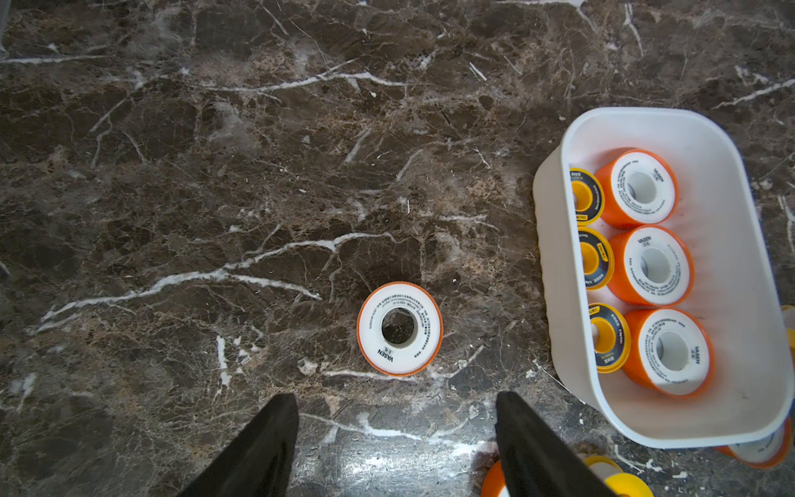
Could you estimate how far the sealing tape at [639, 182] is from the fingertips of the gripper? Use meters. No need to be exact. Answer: 0.32 m
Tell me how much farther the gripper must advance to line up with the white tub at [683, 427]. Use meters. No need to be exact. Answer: 0.07 m
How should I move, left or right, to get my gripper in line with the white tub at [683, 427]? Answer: right
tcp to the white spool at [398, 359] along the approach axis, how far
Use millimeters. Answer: 102 mm
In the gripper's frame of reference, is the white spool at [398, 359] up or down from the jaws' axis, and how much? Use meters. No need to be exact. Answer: down by 0.09 m
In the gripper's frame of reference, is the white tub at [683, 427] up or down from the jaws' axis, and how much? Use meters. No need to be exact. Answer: down by 0.12 m
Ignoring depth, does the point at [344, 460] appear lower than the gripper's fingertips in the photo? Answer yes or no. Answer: yes
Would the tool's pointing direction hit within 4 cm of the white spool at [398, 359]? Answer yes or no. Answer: no
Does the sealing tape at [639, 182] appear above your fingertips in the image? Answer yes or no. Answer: yes
